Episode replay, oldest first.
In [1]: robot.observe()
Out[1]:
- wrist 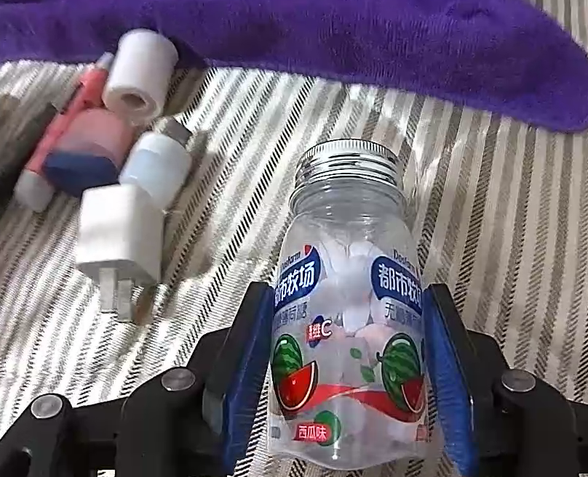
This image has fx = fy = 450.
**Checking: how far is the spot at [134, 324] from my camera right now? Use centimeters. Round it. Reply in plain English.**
The range from the camera to the spot at [134, 324] is 15 centimeters.

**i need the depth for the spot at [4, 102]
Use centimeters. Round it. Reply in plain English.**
The spot at [4, 102] is at a depth of 23 centimeters.

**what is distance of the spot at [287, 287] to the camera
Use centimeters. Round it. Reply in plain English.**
The spot at [287, 287] sits 10 centimeters from the camera.

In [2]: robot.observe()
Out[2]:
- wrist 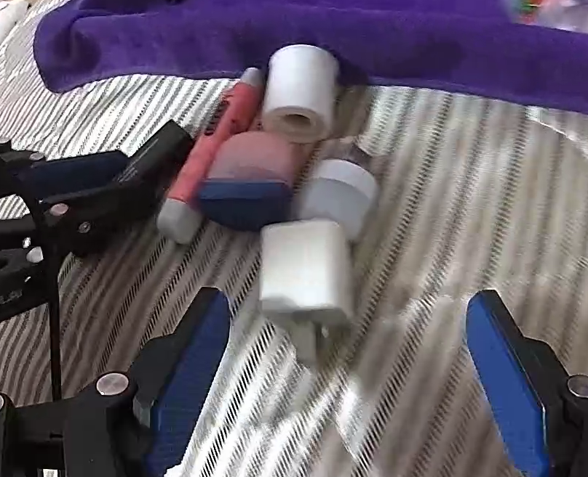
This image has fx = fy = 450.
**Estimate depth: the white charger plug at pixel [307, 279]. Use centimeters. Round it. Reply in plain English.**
The distance between the lens and the white charger plug at pixel [307, 279] is 13 centimeters.

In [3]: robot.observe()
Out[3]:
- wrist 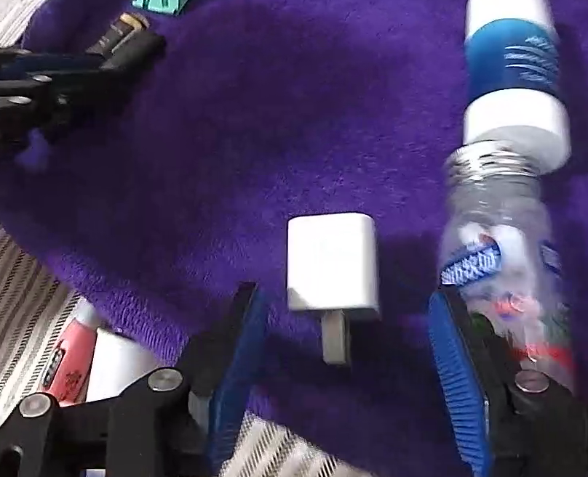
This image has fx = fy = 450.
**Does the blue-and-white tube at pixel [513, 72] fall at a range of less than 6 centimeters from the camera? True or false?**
false

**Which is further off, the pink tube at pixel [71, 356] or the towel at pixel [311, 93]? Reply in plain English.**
Of the pink tube at pixel [71, 356] and the towel at pixel [311, 93], the one sitting further away is the towel.

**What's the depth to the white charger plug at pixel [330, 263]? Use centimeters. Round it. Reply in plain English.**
The scene depth at the white charger plug at pixel [330, 263] is 13 centimeters.

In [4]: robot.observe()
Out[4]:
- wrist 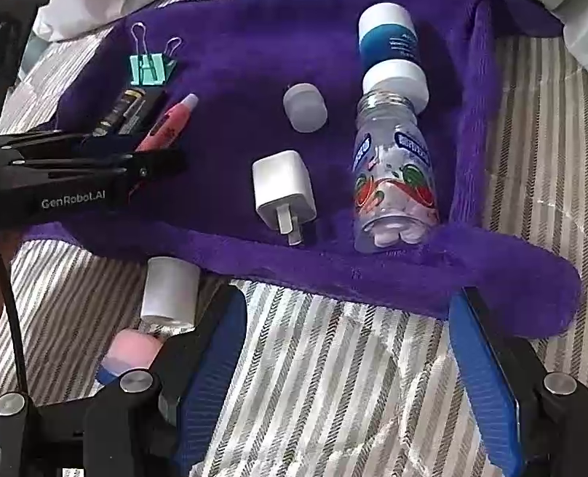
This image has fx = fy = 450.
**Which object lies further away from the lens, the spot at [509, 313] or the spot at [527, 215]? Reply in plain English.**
Depth comparison of the spot at [509, 313] and the spot at [527, 215]: the farther is the spot at [527, 215].

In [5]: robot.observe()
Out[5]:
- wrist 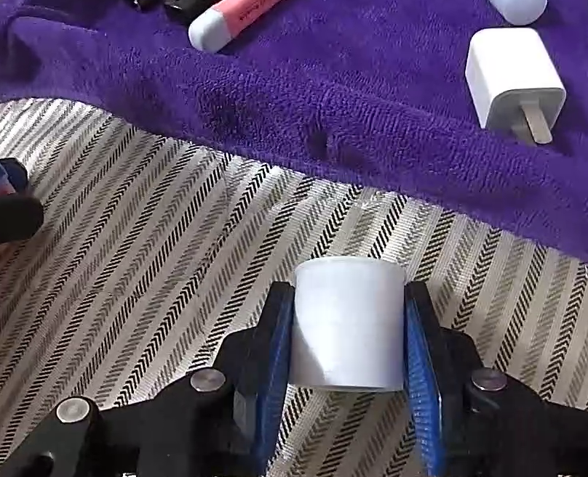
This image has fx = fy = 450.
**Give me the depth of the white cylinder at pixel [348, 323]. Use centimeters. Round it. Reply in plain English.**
The camera is separated from the white cylinder at pixel [348, 323] by 10 centimeters.

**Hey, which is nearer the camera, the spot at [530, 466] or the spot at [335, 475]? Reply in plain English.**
Weighing the spot at [530, 466] against the spot at [335, 475] for camera distance, the nearer is the spot at [530, 466].

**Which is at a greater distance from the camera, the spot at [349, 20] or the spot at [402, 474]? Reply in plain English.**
Between the spot at [349, 20] and the spot at [402, 474], the one lying at greater depth is the spot at [349, 20].

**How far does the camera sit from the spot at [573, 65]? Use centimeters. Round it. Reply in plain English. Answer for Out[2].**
Measured from the camera, the spot at [573, 65] is 12 centimeters away.

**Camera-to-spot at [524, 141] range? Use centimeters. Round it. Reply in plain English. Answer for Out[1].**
The range from the camera to the spot at [524, 141] is 15 centimeters.

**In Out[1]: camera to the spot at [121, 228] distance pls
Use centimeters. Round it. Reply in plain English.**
The scene depth at the spot at [121, 228] is 14 centimeters.

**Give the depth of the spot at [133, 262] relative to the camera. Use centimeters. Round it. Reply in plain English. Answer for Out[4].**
The spot at [133, 262] has a depth from the camera of 27 centimeters.

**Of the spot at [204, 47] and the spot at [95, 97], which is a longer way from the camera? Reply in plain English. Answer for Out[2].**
In terms of distance to the camera, between the spot at [204, 47] and the spot at [95, 97] the larger belongs to the spot at [95, 97].

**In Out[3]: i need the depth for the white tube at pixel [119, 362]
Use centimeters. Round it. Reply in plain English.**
Relative to the camera, the white tube at pixel [119, 362] sits at a depth of 14 centimeters.

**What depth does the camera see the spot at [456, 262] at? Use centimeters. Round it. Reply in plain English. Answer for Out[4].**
Along the camera's viewing axis, the spot at [456, 262] is 16 centimeters out.

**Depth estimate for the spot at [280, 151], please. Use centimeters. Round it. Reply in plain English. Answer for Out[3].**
The camera is separated from the spot at [280, 151] by 18 centimeters.

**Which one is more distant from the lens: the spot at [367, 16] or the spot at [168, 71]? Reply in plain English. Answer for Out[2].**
As for the spot at [367, 16] and the spot at [168, 71], the farther away is the spot at [168, 71].

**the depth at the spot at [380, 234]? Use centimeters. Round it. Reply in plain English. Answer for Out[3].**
The distance between the lens and the spot at [380, 234] is 15 centimeters.

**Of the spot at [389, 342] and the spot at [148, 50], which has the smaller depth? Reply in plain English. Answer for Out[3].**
Of the spot at [148, 50] and the spot at [389, 342], the one nearer the lens is the spot at [389, 342].

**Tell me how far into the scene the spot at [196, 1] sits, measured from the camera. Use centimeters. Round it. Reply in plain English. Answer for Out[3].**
The spot at [196, 1] is at a depth of 23 centimeters.

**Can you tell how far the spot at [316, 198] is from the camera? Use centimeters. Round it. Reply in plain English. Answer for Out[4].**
Judging by eye, the spot at [316, 198] is 24 centimeters from the camera.

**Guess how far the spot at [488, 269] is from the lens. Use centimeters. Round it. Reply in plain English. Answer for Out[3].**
From the lens, the spot at [488, 269] is about 11 centimeters away.

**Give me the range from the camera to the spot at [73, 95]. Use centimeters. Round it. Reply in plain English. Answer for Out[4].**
The range from the camera to the spot at [73, 95] is 33 centimeters.

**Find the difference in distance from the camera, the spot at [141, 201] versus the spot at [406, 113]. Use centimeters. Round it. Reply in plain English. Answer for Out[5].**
Along the optical axis, the spot at [141, 201] is offset behind the spot at [406, 113] by 5 centimeters.

